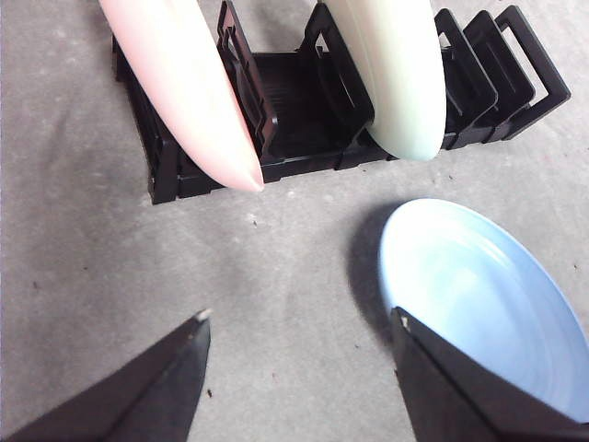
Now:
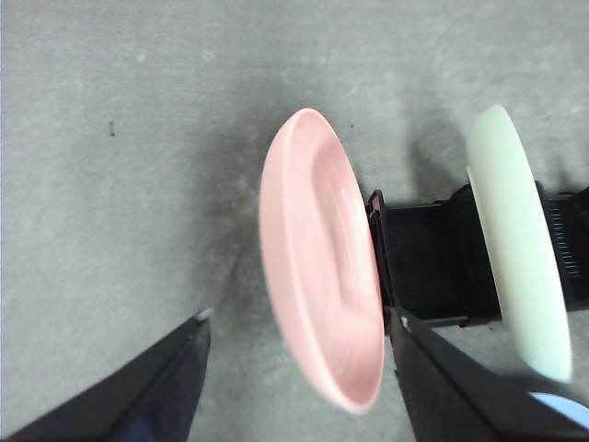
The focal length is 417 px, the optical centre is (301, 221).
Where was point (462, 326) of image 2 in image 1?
[337, 169]
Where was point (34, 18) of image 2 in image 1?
out of view
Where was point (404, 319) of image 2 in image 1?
on the gripper
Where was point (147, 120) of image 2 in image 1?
out of view
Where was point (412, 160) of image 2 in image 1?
[261, 20]
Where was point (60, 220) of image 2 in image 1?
out of view
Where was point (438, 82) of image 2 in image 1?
out of view
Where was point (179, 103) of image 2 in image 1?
out of view
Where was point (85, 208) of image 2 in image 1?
out of view
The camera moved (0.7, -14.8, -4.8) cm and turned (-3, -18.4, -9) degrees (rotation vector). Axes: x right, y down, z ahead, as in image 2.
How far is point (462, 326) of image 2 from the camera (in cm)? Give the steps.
In image 1: (337, 169)
Lens distortion: small
Without the rotation = (337, 169) rotated by (3, 18.4, 9) degrees = (492, 159)
Shift in y = 159 - 326 = -167 px
Pixels from centre = 159 - 221 = -62 px
Depth = (focal length · move down - pixels from centre · move ahead) / shift = (417 · (-14.8) - (-62) · (-4.8)) / (-167) = (-6171.6 - 297.6) / (-167) = -6469.2 / (-167) = 38.7 cm
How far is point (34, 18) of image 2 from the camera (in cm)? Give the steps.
In image 1: out of view, so can't triangulate
Estimated depth ≈ 42.5 cm
